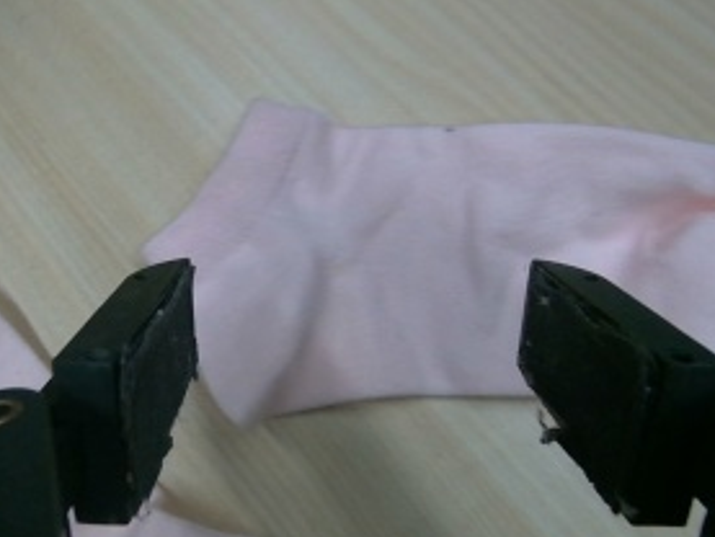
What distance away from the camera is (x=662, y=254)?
0.599 ft

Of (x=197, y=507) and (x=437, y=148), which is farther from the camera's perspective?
(x=437, y=148)

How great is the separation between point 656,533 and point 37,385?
6.54 inches

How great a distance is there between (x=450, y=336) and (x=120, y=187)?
0.11m

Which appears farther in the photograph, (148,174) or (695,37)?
(695,37)

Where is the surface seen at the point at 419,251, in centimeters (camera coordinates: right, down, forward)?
(1.8, -0.5, 17.0)

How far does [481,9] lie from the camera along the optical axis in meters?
0.20

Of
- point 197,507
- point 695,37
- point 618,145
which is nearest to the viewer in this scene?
point 197,507

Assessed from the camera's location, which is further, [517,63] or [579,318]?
[517,63]

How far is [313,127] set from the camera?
0.582 ft

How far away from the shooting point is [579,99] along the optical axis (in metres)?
0.20

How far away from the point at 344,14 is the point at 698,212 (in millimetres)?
134

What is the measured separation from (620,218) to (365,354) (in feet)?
0.31

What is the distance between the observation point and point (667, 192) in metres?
0.19

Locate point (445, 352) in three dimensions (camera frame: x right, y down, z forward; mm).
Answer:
(24, 24, 161)

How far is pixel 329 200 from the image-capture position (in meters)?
0.17

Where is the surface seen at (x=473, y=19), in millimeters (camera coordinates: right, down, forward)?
(41, -88, 201)

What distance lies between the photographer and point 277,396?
0.15 m

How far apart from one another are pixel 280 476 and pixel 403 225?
0.08 m

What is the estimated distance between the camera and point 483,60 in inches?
7.71

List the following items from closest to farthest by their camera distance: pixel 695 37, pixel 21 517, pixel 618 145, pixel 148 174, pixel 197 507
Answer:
pixel 21 517
pixel 197 507
pixel 148 174
pixel 618 145
pixel 695 37

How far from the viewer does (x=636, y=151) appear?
0.635 ft

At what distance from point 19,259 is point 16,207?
0.02m
